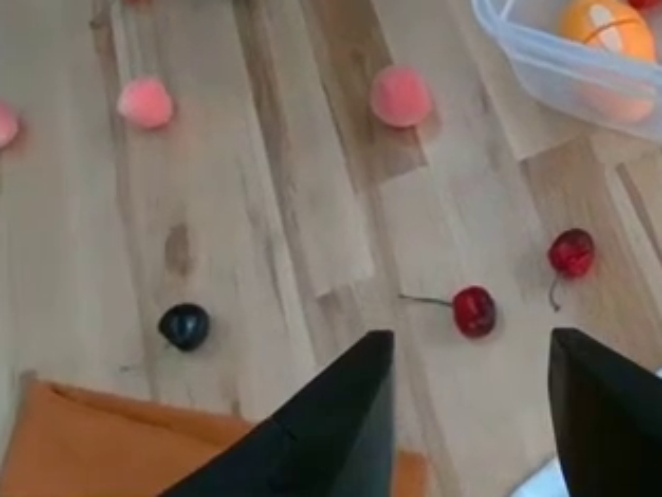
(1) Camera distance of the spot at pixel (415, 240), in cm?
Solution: ~35.6cm
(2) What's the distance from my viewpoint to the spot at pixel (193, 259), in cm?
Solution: ~40.2cm
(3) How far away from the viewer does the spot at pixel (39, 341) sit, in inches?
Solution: ~16.6in
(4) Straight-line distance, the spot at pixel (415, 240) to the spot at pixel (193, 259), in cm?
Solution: ~13.0cm
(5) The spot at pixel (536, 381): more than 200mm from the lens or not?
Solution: yes
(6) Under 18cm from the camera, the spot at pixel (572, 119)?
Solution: no
